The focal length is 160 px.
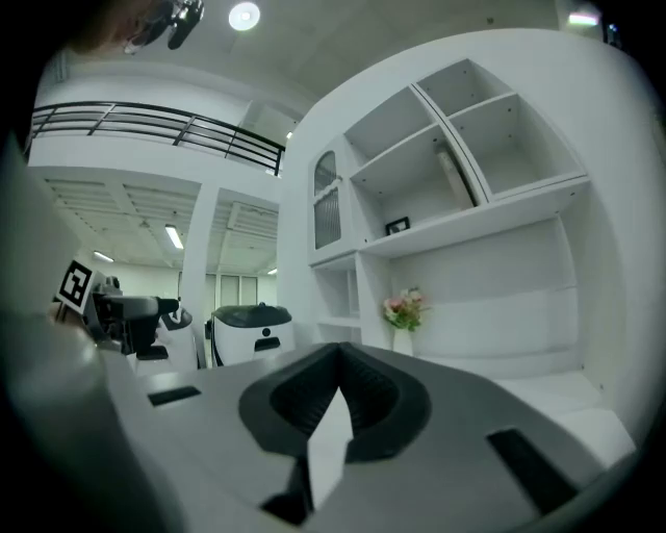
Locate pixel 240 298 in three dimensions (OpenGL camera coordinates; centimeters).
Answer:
(-408.0, -138.4, -592.1)

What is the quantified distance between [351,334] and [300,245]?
2.895 ft

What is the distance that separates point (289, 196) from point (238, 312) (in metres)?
1.38

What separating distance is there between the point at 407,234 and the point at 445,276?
0.870ft

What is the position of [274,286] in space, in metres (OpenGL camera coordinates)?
(-2.733, -0.920, -6.414)

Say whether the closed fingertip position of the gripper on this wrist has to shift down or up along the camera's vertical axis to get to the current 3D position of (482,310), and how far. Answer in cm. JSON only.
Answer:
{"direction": "down", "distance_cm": 10.2}

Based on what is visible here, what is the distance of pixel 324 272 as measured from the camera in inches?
29.95

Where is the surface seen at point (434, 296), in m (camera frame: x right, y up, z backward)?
(0.370, -0.119, -0.545)

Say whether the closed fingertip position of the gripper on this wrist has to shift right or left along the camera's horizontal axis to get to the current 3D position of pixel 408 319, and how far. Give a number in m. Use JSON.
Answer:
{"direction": "right", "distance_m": 0.252}

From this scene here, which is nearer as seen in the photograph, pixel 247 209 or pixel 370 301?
pixel 370 301

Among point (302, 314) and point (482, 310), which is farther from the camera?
point (302, 314)

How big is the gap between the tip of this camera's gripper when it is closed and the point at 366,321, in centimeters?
43.5

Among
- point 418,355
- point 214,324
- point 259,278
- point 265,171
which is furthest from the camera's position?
point 259,278

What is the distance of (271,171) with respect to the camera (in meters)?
2.12

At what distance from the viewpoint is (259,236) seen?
3.12 meters

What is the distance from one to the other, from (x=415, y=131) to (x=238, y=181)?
1892 mm

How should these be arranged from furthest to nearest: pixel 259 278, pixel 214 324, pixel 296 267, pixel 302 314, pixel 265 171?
pixel 259 278, pixel 265 171, pixel 296 267, pixel 302 314, pixel 214 324

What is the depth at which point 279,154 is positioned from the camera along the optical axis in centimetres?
226.0

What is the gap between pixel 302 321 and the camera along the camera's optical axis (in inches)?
48.33

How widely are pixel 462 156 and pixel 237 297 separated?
743.0cm

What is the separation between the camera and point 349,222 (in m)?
0.57

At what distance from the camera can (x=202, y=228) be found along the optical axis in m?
1.29

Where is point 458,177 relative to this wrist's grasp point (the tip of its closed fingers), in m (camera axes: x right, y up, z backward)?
(0.363, 0.313, -0.257)

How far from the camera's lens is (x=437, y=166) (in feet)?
1.68

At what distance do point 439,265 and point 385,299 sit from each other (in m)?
0.25

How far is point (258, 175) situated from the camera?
1.76 metres

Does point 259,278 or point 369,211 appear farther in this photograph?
point 259,278
